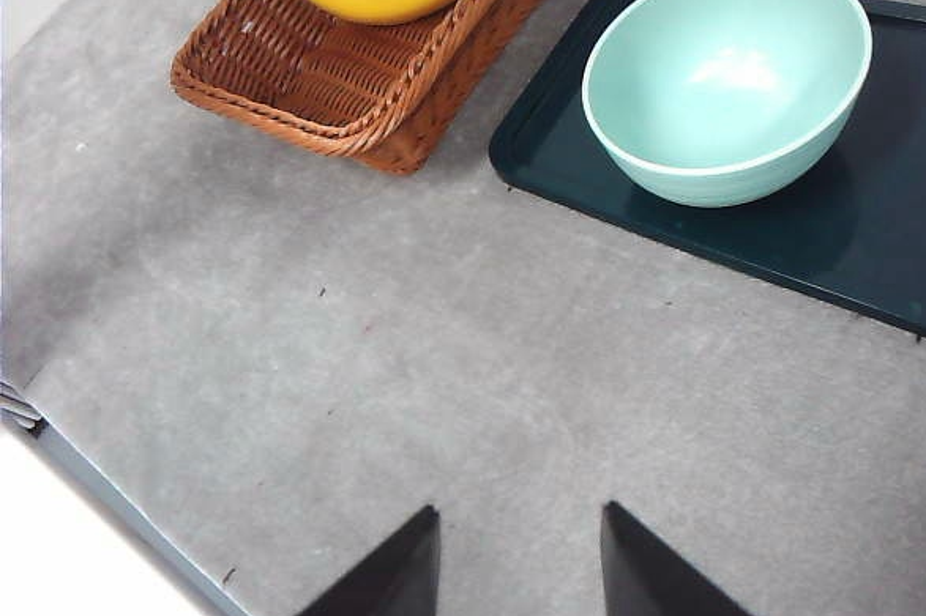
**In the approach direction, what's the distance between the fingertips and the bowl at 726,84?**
0.281 metres in the pointing direction.

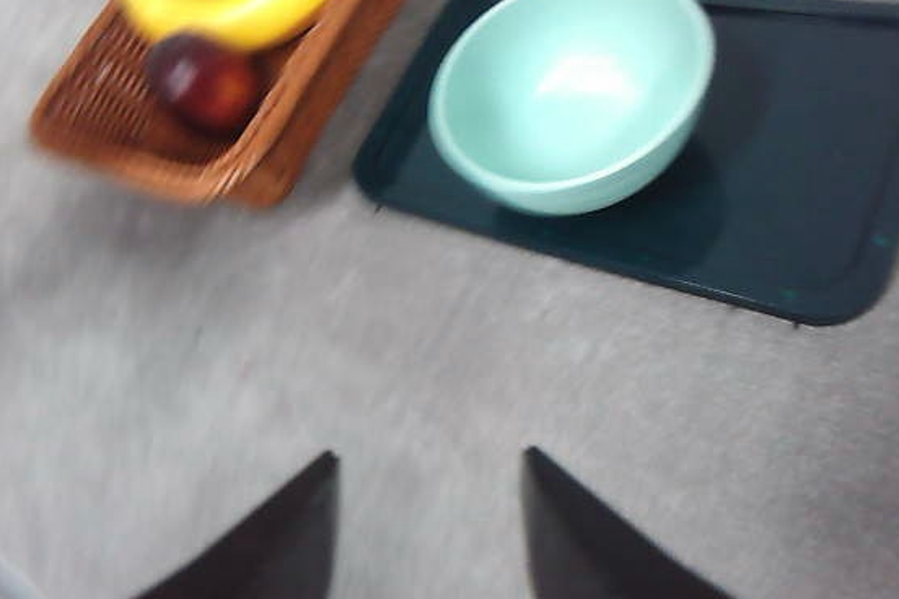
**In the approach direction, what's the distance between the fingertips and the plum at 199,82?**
0.334 metres in the pointing direction.

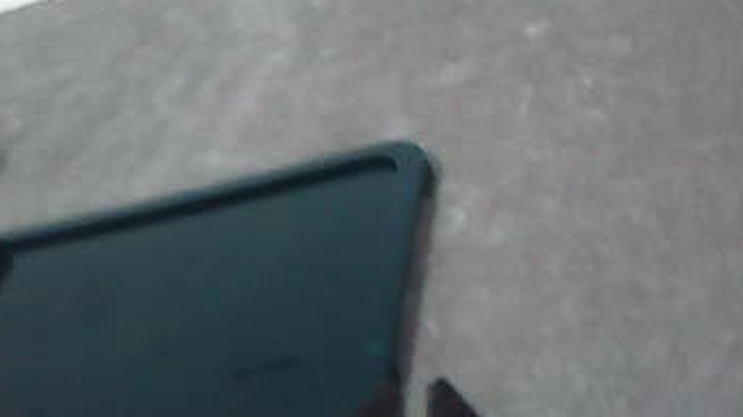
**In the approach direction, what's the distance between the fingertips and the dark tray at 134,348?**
0.215 metres in the pointing direction.

